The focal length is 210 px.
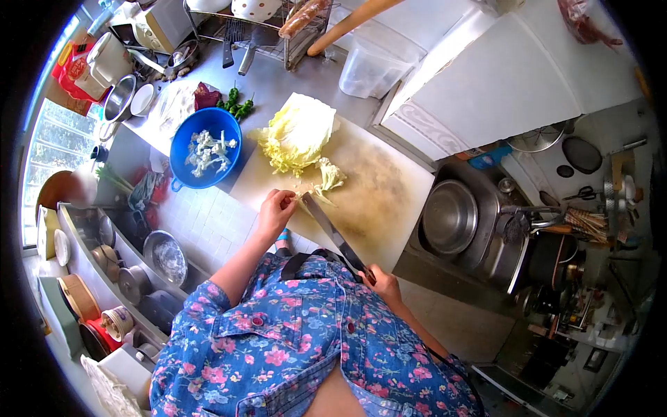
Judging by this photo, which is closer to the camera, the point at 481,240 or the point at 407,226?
the point at 407,226

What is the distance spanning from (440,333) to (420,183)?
156.6 centimetres

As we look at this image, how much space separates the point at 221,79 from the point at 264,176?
364mm

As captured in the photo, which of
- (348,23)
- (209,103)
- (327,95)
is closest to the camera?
(348,23)

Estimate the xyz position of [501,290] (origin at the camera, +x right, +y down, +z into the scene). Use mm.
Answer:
(785, 434, 766)

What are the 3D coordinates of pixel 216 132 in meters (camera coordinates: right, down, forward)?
(-0.336, -0.186, 0.477)

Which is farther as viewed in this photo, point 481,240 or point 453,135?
point 481,240

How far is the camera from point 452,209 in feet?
2.999

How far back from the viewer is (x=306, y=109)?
1.762 feet

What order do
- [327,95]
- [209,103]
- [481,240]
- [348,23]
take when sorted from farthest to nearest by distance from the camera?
[481,240] > [327,95] > [209,103] > [348,23]

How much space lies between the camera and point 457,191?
93.9cm

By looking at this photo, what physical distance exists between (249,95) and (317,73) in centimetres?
24.2

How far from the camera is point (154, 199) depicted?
1067 mm

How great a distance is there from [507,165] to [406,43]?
57.8 cm

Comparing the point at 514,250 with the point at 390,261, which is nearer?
the point at 390,261

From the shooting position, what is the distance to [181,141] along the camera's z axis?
0.429 meters

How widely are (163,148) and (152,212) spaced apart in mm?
1042

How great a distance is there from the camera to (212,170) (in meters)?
0.490

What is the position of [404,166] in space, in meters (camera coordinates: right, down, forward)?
(0.186, -0.108, 0.610)

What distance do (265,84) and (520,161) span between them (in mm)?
945

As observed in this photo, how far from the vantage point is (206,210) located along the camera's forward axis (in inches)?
47.41

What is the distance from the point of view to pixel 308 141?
0.525m

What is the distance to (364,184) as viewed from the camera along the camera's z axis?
22.95 inches
